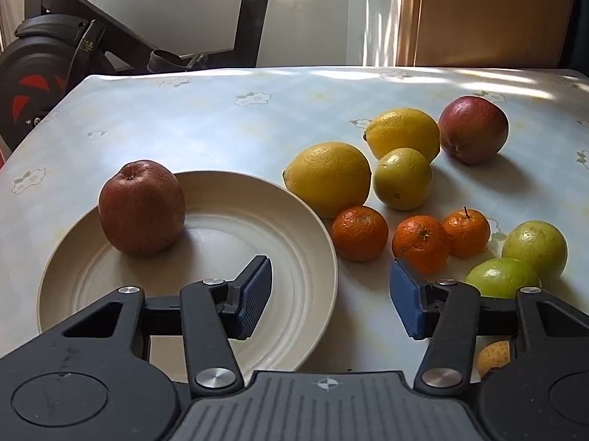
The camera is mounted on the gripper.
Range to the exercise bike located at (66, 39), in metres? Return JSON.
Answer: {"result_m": 0.745}
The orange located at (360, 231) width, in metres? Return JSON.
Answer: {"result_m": 0.038}
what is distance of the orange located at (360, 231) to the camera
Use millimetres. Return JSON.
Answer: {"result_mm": 247}
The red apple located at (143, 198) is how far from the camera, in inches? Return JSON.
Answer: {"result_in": 8.9}
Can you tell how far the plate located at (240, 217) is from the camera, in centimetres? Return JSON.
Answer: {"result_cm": 28.4}
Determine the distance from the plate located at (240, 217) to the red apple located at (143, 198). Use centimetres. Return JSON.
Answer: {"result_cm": 8.0}
